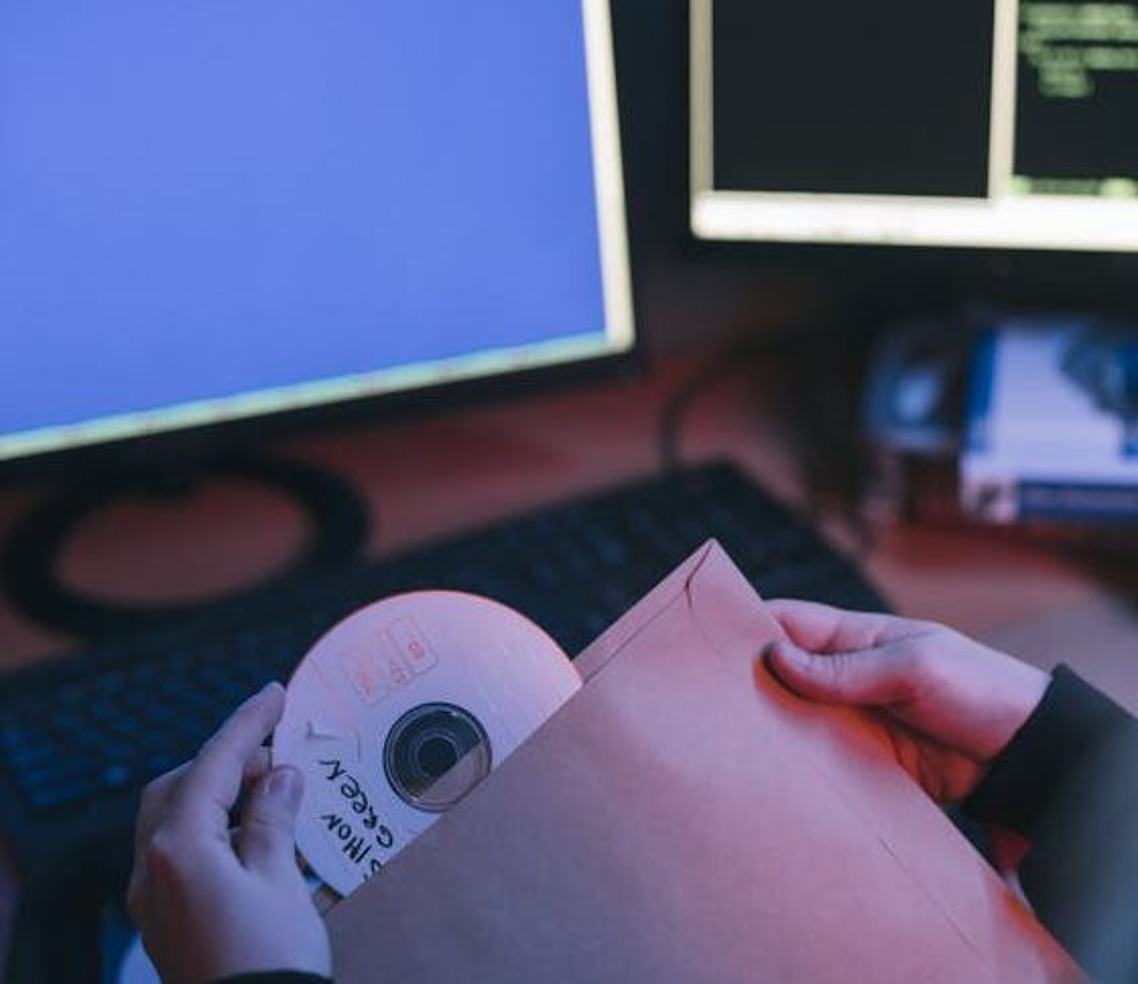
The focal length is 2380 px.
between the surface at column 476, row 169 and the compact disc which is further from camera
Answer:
the surface at column 476, row 169
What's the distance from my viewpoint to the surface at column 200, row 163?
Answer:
119.1 centimetres
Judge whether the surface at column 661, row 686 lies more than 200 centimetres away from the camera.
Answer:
no
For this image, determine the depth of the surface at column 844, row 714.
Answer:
92.4 centimetres
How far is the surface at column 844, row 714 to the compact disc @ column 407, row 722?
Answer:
17.6 centimetres
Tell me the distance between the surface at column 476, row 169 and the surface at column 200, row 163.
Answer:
14.7 centimetres
